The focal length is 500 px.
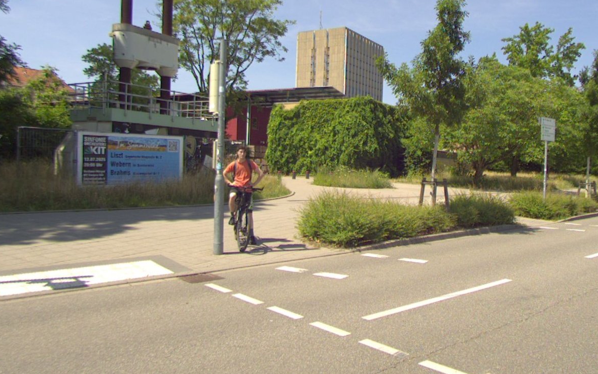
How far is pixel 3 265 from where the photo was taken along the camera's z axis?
24.1 feet

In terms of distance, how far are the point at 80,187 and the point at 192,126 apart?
20.2 feet

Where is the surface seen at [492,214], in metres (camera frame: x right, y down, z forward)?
(5.25, 0.72, 13.30)

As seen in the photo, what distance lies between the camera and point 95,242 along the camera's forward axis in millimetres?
9091

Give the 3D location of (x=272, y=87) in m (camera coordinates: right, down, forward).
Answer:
(-2.85, -10.73, 56.30)

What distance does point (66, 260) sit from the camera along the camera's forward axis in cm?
777

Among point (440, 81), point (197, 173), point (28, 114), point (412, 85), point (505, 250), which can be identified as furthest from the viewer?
point (28, 114)

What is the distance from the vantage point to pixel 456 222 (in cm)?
1244

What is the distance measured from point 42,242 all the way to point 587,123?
19.7m

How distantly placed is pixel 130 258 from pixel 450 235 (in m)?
6.94

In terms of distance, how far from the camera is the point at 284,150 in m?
39.8

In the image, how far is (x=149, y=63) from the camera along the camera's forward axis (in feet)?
81.0

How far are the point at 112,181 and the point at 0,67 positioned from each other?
4.62 m

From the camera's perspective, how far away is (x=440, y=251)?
932 centimetres

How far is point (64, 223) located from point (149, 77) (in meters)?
40.8

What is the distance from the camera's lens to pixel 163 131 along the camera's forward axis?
18.4 m

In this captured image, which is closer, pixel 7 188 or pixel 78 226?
pixel 78 226

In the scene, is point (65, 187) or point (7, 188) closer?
point (7, 188)

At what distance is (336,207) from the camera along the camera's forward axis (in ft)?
34.3

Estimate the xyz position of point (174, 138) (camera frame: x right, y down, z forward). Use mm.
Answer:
(-4175, -1602, 17408)

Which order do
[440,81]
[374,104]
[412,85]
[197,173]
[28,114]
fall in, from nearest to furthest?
[412,85] → [440,81] → [197,173] → [28,114] → [374,104]

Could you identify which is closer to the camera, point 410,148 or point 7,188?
point 7,188

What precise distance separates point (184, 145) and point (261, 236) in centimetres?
833
